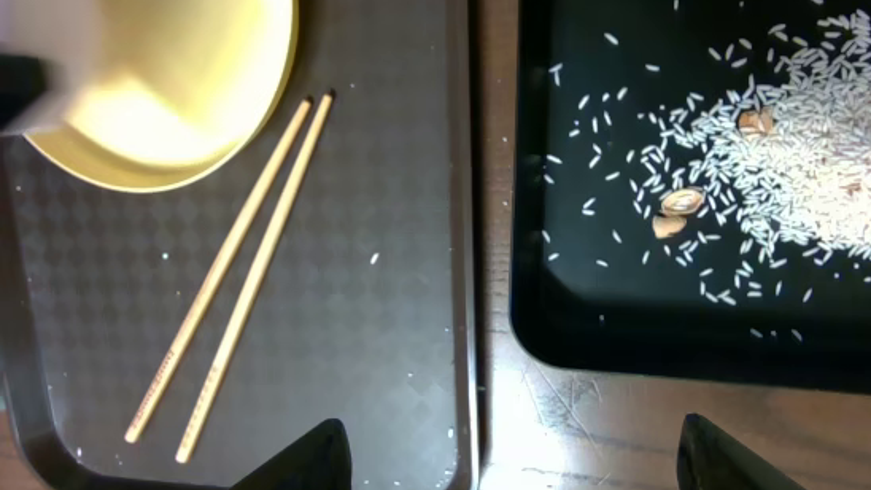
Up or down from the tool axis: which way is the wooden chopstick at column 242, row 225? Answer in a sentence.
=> In the gripper frame, pointing straight at the wooden chopstick at column 242, row 225 requires the gripper to move down.
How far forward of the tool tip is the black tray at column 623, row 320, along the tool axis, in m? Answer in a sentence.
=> To be level with the black tray at column 623, row 320, the gripper must still advance 0.155 m.
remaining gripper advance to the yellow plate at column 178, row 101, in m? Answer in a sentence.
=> The fingertips would draw level with the yellow plate at column 178, row 101 after a forward move of 0.214 m.
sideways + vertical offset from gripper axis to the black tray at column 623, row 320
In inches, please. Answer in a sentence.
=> To center the black tray at column 623, row 320 on the tool axis, the gripper moves 2.3 in to the right and 2.3 in down.
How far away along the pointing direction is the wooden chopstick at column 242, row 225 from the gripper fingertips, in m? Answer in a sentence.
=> The remaining forward travel before the fingers are even with the wooden chopstick at column 242, row 225 is 0.196 m.
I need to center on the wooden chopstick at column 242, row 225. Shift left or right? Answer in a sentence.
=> In the photo, the wooden chopstick at column 242, row 225 is found to the left of the gripper.
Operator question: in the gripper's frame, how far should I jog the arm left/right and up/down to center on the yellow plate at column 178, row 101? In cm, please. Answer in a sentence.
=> The alignment correction needed for the yellow plate at column 178, row 101 in the end effector's frame is 17.6 cm to the left and 4.1 cm up.
